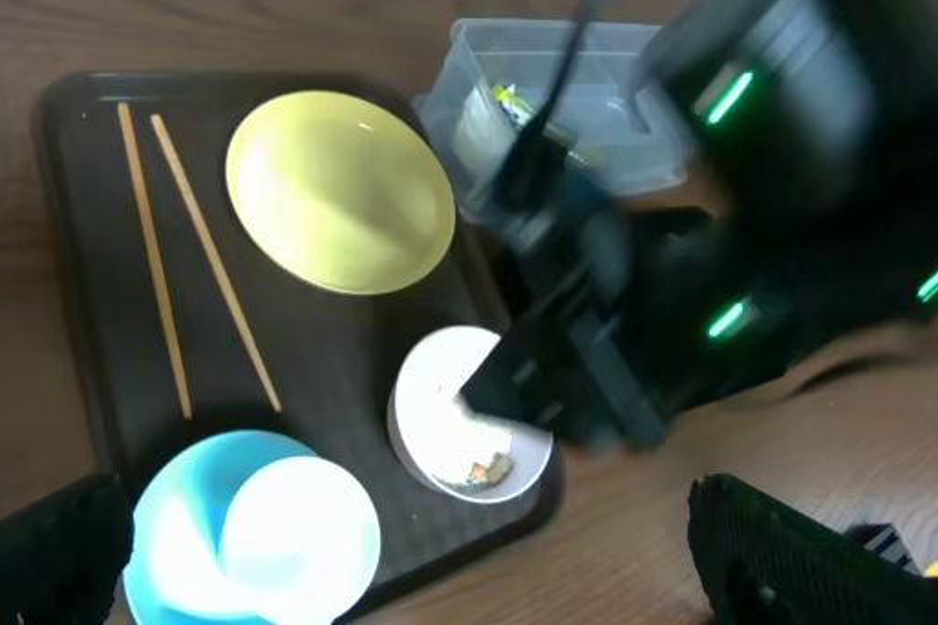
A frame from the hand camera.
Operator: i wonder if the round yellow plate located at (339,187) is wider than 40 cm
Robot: No.
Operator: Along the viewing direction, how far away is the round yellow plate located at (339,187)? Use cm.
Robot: The distance between the lens and the round yellow plate located at (339,187) is 47.9 cm.
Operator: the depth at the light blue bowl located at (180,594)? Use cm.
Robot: From where the picture was taken, the light blue bowl located at (180,594) is about 32.5 cm away.
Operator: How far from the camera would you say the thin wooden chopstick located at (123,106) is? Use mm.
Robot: From where the picture was taken, the thin wooden chopstick located at (123,106) is about 434 mm away.
